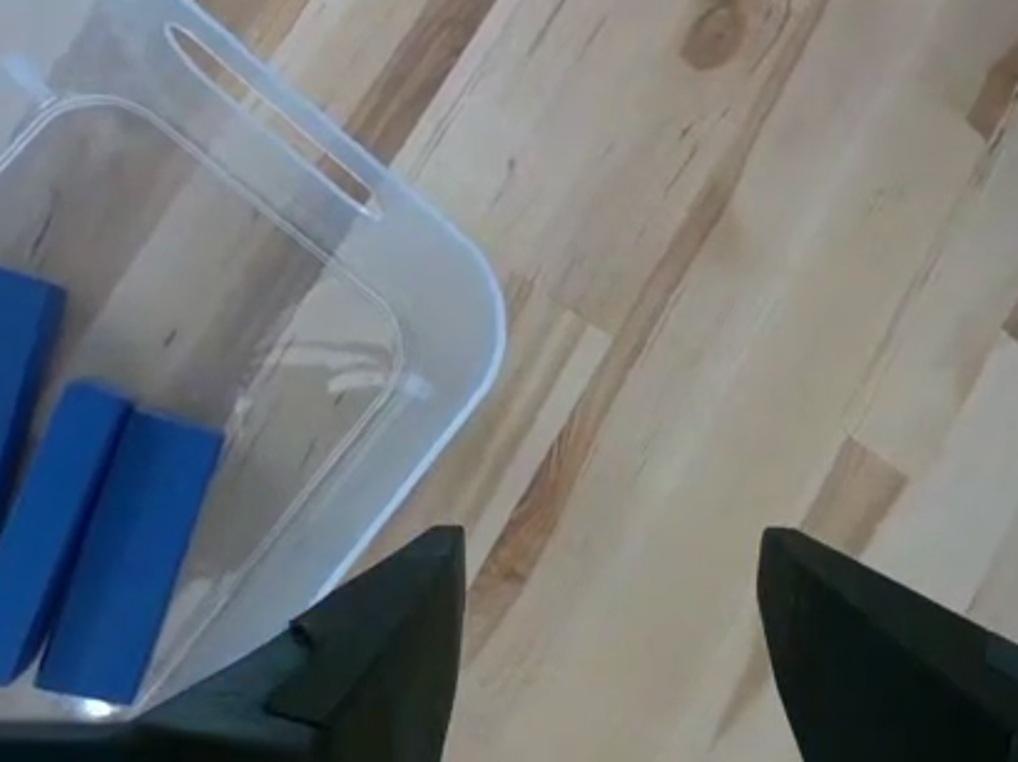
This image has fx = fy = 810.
The distance from the camera to the blue bar block at pixel x=168, y=449 comes out to 21 cm.
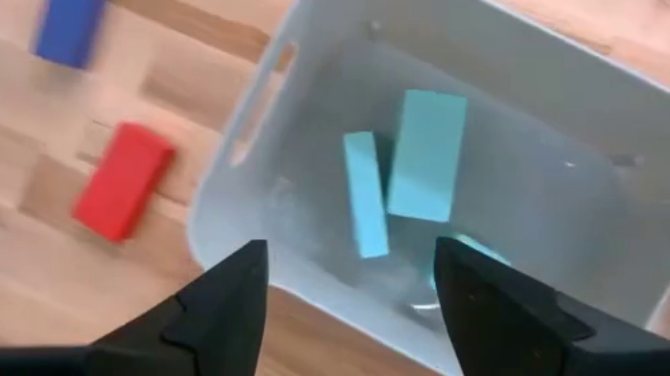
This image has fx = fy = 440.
The distance from the camera to the teal block at pixel x=428, y=153 comes out to 21 cm.
